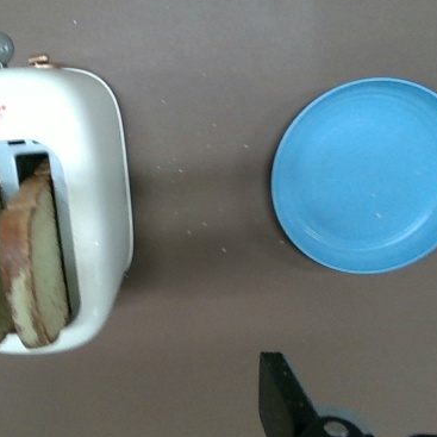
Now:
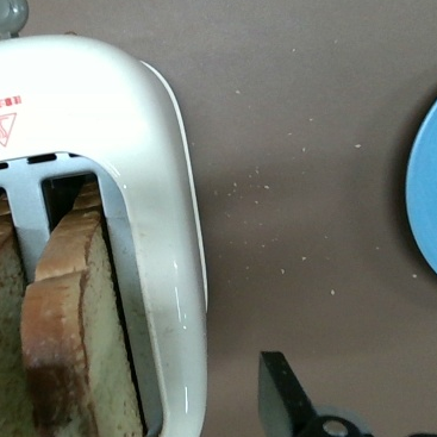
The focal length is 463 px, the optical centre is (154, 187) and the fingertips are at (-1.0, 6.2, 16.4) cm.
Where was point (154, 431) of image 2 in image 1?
[74, 313]
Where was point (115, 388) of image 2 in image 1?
[49, 276]
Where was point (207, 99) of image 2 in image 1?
[141, 104]
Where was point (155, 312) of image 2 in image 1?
[78, 238]
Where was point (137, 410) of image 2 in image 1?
[65, 298]
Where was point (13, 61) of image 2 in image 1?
[3, 84]
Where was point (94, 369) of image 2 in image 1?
[35, 257]
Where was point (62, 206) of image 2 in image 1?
[28, 171]
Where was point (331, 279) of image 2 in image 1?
[223, 240]
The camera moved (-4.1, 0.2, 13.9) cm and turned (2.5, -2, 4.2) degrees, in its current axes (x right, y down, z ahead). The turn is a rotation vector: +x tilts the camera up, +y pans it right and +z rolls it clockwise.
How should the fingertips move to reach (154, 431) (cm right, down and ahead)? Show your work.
In image 1: (74, 313)
Lens distortion: small
Corrected for the turn = (74, 313) rotated by (-2.5, 2, -4.2) degrees = (100, 339)
Parallax in y = 339 - 431 = -92 px
Pixels from centre = 339 - 187 = 152 px
Depth = (focal length * move down - pixels from centre * move ahead) / parallax = (463 * 0.2 - 152 * 13.9) / (-92) = (92.6 - 2112.8) / (-92) = -2020.2 / (-92) = 22.0 cm
Right of the camera = (x - centre x) * depth / focal length = (154 - 154) * 22.0 / 463 = 0.0 cm
Down from the camera = (y - centre y) * depth / focal length = (431 - 187) * 22.0 / 463 = 11.6 cm
From the fingertips = (right, down, depth) - fingertips = (0.0, 11.6, 22.0) - (-1.0, 6.2, 16.4) = (1.0, 5.4, 5.6) cm
If I closed now, would that point be between the fingertips? no
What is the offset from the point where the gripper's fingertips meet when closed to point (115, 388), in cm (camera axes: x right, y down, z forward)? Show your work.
In image 1: (49, 276)
Lens distortion: small
Corrected for the turn = (49, 276) rotated by (-2.5, 2, -4.2) degrees = (72, 303)
Parallax in y = 303 - 388 = -85 px
Pixels from centre = 303 - 187 = 116 px
Depth = (focal length * move down - pixels from centre * move ahead) / parallax = (463 * 0.2 - 116 * 13.9) / (-85) = (92.6 - 1612.4) / (-85) = -1519.8 / (-85) = 17.9 cm
Right of the camera = (x - centre x) * depth / focal length = (115 - 154) * 17.9 / 463 = -1.5 cm
Down from the camera = (y - centre y) * depth / focal length = (388 - 187) * 17.9 / 463 = 7.8 cm
From the fingertips = (right, down, depth) - fingertips = (-1.5, 7.8, 17.9) - (-1.0, 6.2, 16.4) = (-0.5, 1.6, 1.5) cm
If I closed now, would that point be between the fingertips? maybe
